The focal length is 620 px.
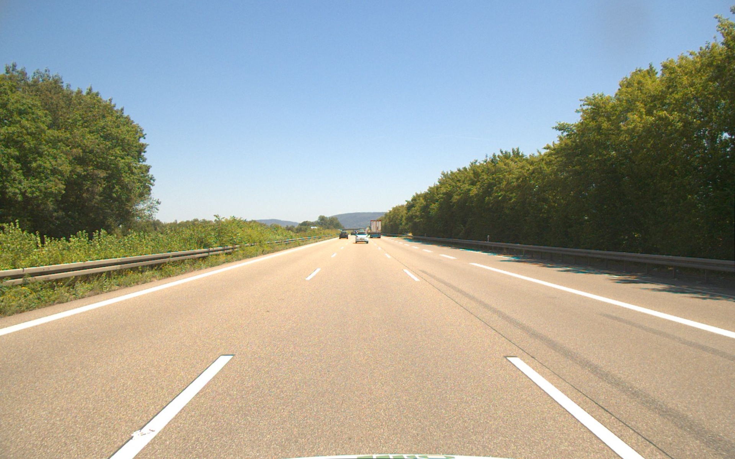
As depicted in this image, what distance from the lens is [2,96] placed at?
51.2 meters

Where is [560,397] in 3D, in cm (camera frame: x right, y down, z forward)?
(172, 151, 569)

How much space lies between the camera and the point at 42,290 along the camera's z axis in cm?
1269

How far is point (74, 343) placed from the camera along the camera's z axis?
8320 millimetres

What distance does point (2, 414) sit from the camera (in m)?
5.03

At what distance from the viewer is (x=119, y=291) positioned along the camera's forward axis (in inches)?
597

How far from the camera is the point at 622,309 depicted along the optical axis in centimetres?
1233

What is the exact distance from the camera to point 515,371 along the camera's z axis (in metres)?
6.72

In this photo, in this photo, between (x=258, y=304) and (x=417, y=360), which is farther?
(x=258, y=304)

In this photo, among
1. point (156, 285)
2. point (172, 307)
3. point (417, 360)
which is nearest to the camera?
point (417, 360)

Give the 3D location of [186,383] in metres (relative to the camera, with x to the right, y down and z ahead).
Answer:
(-1.86, 1.50, 6.15)

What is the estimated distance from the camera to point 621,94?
28.3 m

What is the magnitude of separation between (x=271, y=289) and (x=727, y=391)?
11.6m

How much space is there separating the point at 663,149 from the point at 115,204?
68235 mm

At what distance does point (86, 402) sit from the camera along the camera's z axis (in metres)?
5.47

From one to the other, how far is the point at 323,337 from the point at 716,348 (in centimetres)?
526

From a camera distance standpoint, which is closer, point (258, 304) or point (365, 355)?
point (365, 355)

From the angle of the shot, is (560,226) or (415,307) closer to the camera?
(415,307)

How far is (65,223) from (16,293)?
59331 millimetres

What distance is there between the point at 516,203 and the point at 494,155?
9.67m

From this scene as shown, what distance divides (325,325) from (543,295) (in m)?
7.03

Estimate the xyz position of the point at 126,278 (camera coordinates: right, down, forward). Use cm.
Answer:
(-695, 141, 1738)

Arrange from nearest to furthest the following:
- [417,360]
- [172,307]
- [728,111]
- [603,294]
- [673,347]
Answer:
[417,360] → [673,347] → [172,307] → [603,294] → [728,111]
